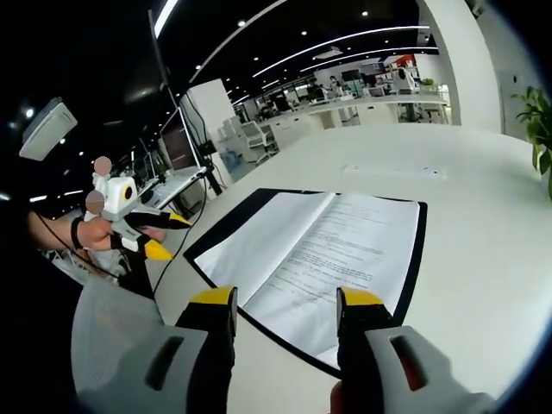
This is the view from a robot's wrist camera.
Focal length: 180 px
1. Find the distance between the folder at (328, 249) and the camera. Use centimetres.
27.1 centimetres
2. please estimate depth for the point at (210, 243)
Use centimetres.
42.4 centimetres
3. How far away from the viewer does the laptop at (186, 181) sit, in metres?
0.553 metres
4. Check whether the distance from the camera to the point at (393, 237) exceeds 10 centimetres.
yes
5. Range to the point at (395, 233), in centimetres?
24.7 centimetres
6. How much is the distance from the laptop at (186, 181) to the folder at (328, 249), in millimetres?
512 millimetres
